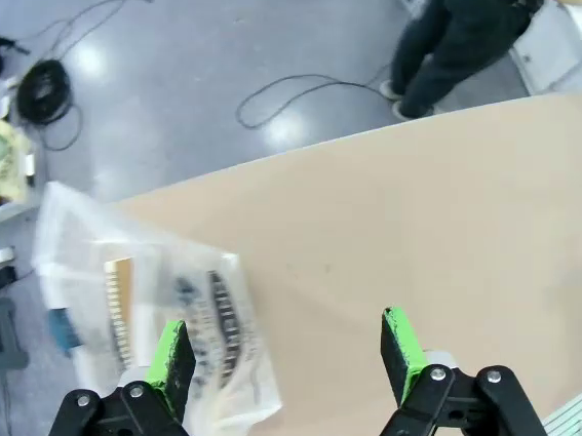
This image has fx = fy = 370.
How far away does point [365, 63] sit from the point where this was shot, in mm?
1532 millimeters
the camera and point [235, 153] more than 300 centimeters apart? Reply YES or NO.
NO
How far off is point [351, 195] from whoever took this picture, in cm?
55.5 centimeters
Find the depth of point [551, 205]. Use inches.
21.6 inches
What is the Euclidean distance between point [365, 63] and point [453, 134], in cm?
111.1 centimeters
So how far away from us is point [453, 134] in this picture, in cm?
56.9 centimeters
